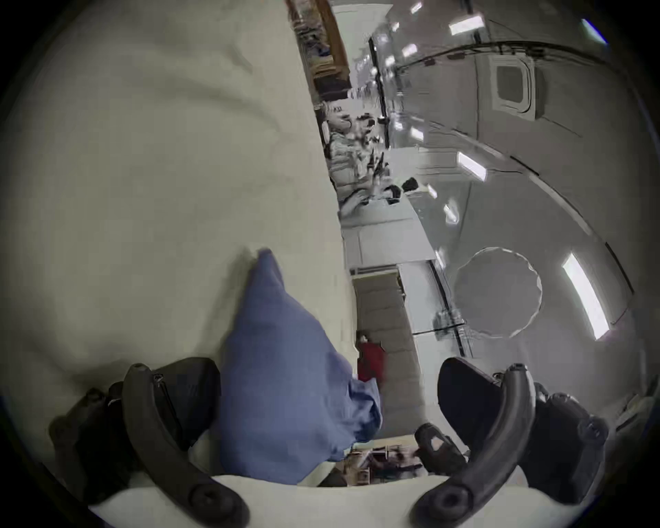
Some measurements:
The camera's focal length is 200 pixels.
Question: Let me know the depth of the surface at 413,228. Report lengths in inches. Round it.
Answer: about 132 in

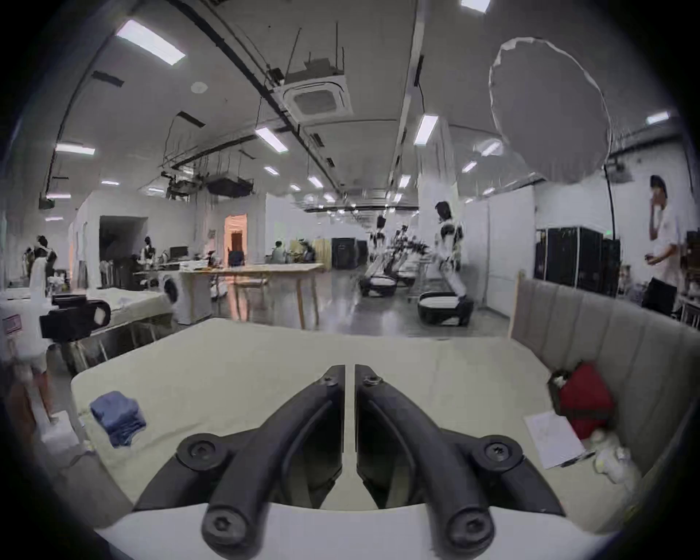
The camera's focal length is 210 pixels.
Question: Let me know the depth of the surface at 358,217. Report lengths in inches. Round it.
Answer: about 322 in

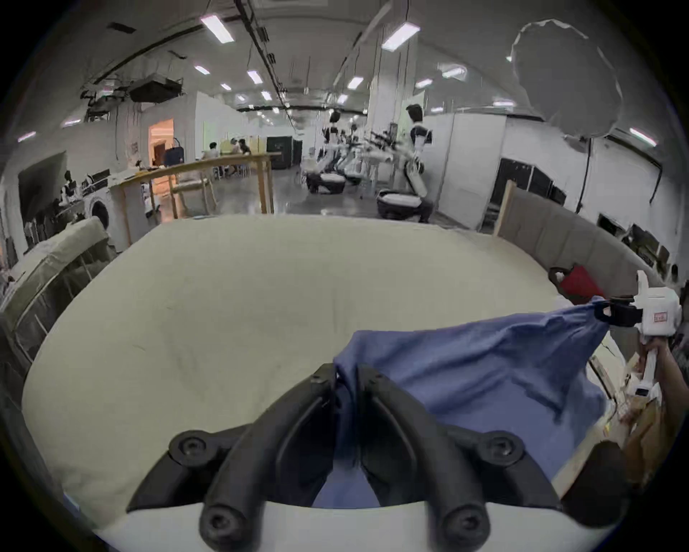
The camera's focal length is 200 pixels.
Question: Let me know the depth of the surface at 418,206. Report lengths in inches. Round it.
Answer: about 91 in

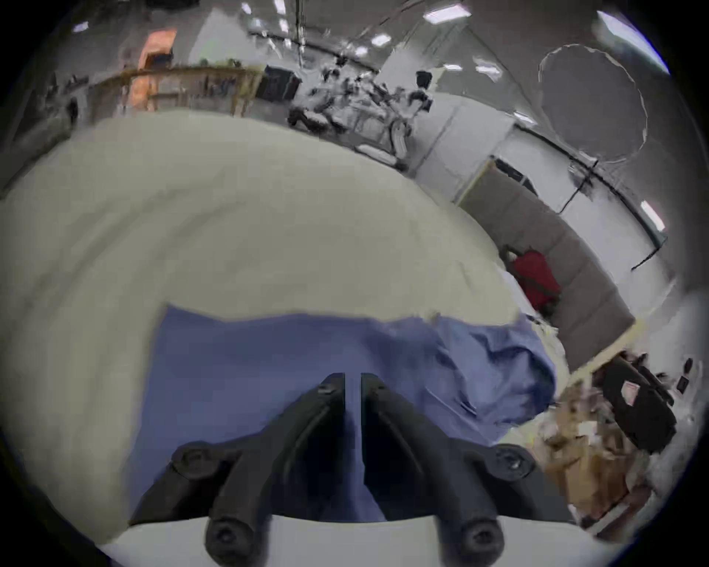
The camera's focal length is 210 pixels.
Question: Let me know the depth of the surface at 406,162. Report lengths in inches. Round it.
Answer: about 87 in

